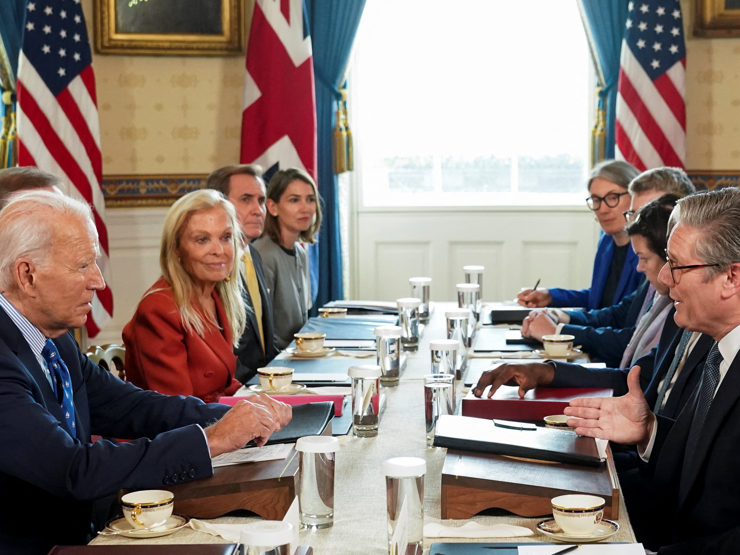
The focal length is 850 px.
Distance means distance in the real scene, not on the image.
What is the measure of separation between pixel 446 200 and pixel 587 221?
3.28 feet

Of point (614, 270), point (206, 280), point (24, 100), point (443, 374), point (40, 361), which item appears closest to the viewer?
point (40, 361)

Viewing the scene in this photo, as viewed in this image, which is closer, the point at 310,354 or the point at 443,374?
the point at 443,374

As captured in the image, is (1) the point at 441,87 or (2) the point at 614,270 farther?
(1) the point at 441,87

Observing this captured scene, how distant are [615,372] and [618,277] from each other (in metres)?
1.69

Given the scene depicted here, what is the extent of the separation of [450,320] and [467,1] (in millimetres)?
3761

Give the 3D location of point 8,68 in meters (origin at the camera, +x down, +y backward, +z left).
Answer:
(-1.34, -5.48, 2.32)

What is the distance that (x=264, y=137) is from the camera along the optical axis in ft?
18.3

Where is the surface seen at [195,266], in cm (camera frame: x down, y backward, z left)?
(-4, -280, 57)

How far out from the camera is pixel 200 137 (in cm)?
589

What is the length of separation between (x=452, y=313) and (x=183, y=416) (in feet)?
3.71

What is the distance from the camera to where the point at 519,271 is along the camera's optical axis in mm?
6025

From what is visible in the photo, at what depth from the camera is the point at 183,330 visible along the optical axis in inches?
104

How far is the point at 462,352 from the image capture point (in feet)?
9.51

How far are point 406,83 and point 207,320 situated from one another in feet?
12.5

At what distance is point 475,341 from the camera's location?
3310 mm

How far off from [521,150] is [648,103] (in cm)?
102

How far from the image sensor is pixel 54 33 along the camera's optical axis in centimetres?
528

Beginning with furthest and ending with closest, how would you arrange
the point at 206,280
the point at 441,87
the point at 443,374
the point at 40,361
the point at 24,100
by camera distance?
the point at 441,87 > the point at 24,100 > the point at 206,280 > the point at 443,374 > the point at 40,361

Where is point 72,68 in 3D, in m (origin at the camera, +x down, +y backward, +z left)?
(-1.31, -5.33, 1.86)

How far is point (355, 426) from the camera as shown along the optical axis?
2.05 m

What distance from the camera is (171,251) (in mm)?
2782

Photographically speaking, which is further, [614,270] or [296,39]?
[296,39]
